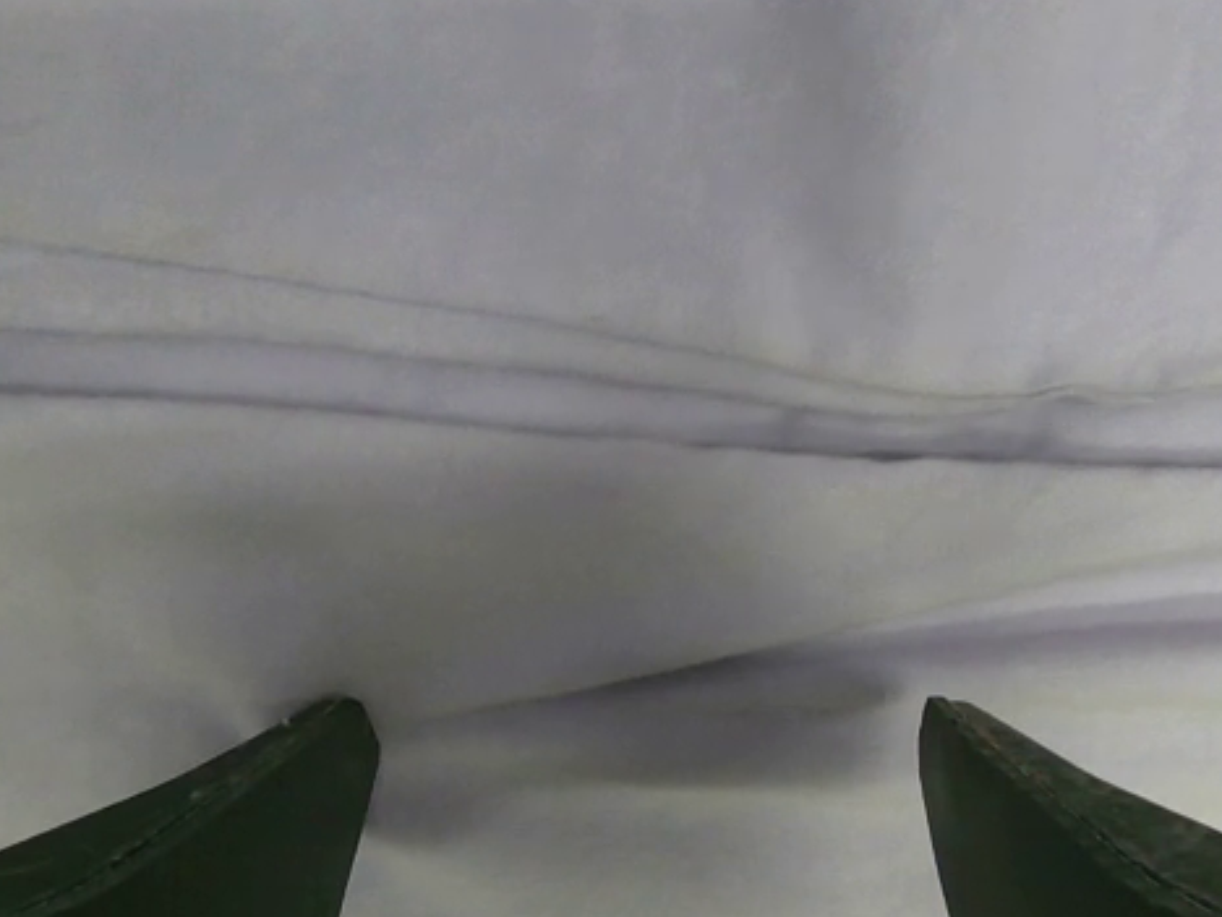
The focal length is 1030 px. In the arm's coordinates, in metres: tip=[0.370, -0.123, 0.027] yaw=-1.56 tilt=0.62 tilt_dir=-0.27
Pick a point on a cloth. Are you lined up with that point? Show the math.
Cloth: pixel (638, 377)
Where the gripper would land, going straight down: (631, 688)
Error right in the image ≈ 0.002 m
Error up in the image ≈ 0.048 m
Image right, in the arm's axes = (cos(yaw), sin(yaw)) = (cos(-1.56), sin(-1.56)) = (0.011, -1.000)
Image up, in the arm's axes = (-sin(yaw), cos(yaw)) = (1.000, 0.011)
Move = error right × image right + error up × image up = 0.002 × (0.011, -1.000) + 0.048 × (1.000, 0.011) = (0.048, -0.001) m
Target = tip + move = (0.370, -0.123) + (0.048, -0.001) = (0.418, -0.124) m
Length of the move = √(0.048² + (-0.001)²) = 0.048 m
Lined up (within 0.02 m)? 0.048 ≥ 0.02, so no
